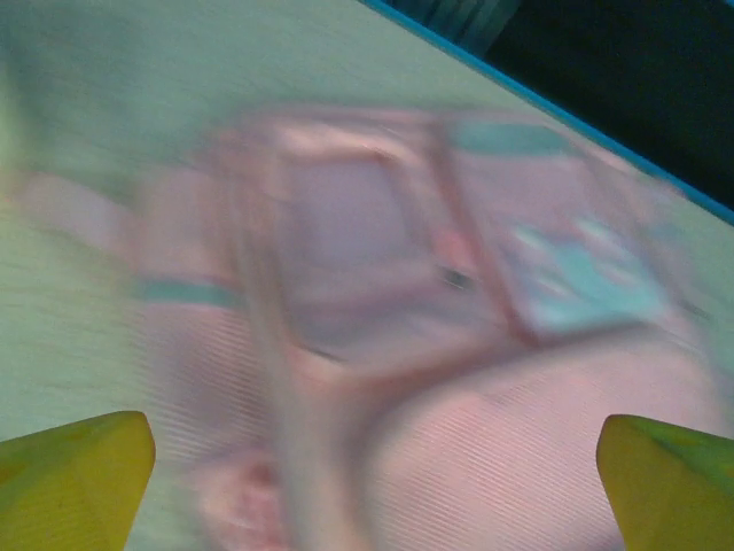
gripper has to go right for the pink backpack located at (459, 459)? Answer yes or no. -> yes
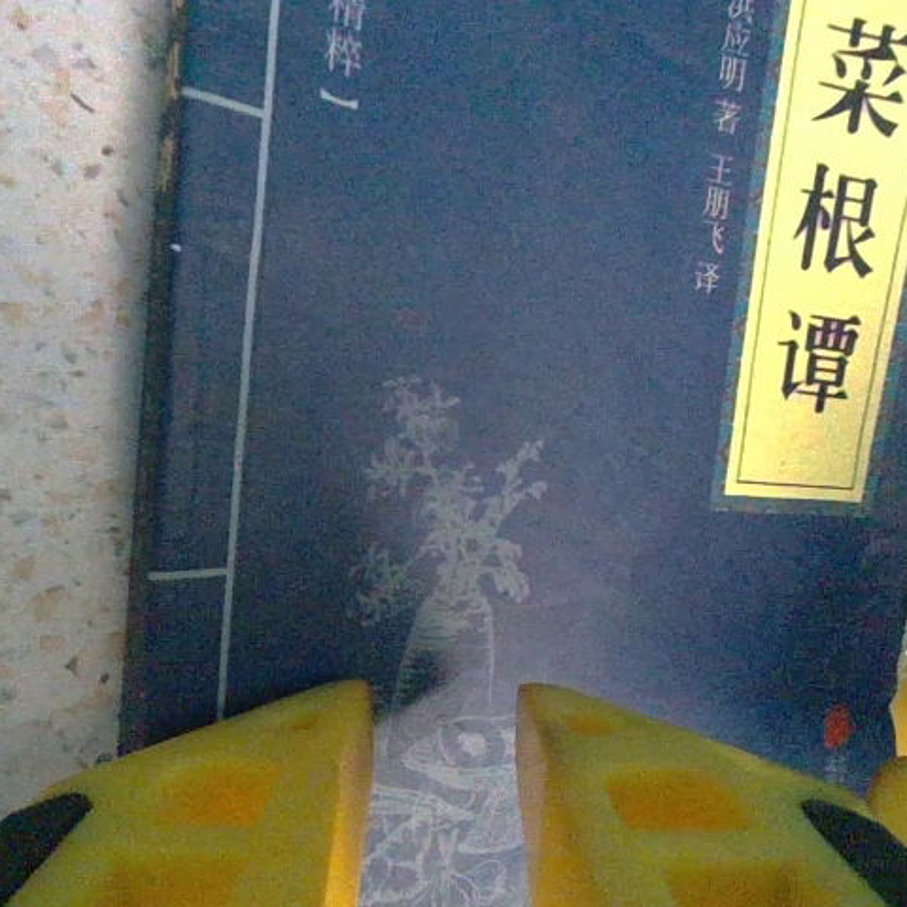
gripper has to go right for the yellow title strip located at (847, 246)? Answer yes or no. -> yes
